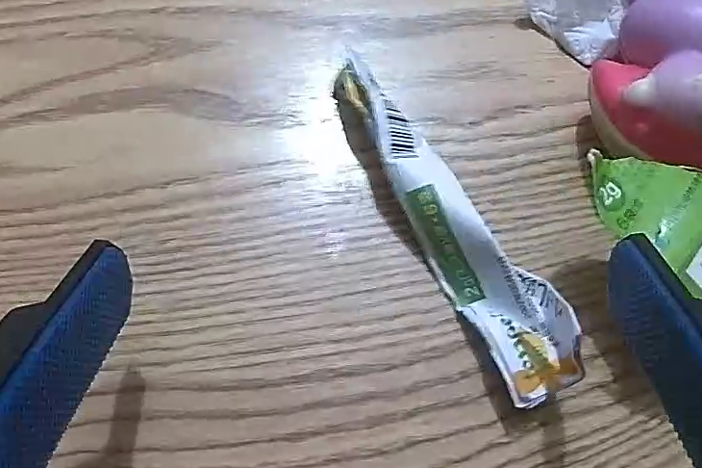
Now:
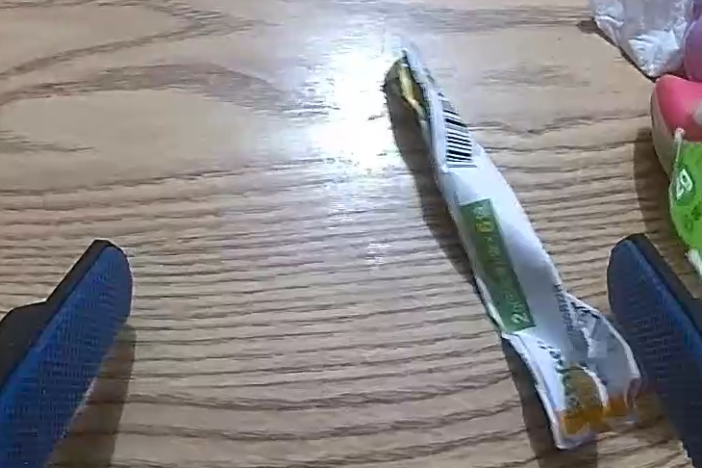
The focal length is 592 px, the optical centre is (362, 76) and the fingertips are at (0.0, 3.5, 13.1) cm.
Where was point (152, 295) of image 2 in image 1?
[136, 293]
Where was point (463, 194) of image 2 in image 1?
[408, 182]
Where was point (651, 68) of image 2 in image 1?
[587, 57]
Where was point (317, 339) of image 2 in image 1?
[288, 322]
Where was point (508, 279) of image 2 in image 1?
[456, 256]
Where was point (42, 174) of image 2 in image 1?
[31, 194]
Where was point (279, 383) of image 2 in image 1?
[257, 364]
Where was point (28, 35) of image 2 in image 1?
[7, 69]
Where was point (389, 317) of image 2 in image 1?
[352, 298]
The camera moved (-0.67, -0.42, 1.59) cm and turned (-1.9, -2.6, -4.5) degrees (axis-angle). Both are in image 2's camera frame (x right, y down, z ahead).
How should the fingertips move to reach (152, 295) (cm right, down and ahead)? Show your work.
Same point in image 1: (136, 293)
Lens distortion: large, but it has little effect on this depth
With the camera's turn undone = (136, 293) rotated by (1.9, 2.6, 4.5) degrees = (154, 251)
Parallax in y = 251 − 295 = -44 px
Pixels from centre = 251 − 76 = 175 px
Depth = (focal length × move down − pixels from centre × move ahead) / parallax = (592 × (-0.42) − 175 × 1.59) / (-44) = (-248.64 − 278.25) / (-44) = -526.89 / (-44) = 12.0 cm
Right of the camera ≈ -4.7 cm
Down from the camera ≈ 4.9 cm
Offset = (right, down, depth) − fingertips = (-4.7, 4.9, 12.0) − (0.0, 3.5, 13.1) = (-4.7, 1.4, -1.1) cm
Is that point where the fingertips would close? maybe
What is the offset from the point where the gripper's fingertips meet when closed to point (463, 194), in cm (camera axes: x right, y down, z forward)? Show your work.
Same point in image 1: (408, 182)
Lens distortion: small
With the camera's turn undone = (408, 182) rotated by (1.9, 2.6, 4.5) degrees = (427, 167)
Parallax in x = 427 − 463 = -36 px
Pixels from centre = 427 − 362 = 65 px
Depth = (focal length × move right − pixels from centre × move ahead) / parallax = (592 × (-0.67) − 65 × 1.59) / (-36) = (-396.64 − 103.35) / (-36) = -499.99 / (-36) = 13.9 cm
Right of the camera = (x − centre x) × depth / focal length = (463 − 362) × 13.9 / 592 = 2.4 cm
Down from the camera = (y − centre y) × depth / focal length = (194 − 76) × 13.9 / 592 = 2.8 cm
Offset = (right, down, depth) − fingertips = (2.4, 2.8, 13.9) − (0.0, 3.5, 13.1) = (2.4, -0.7, 0.8) cm
Is that point where the fingertips would close? maybe
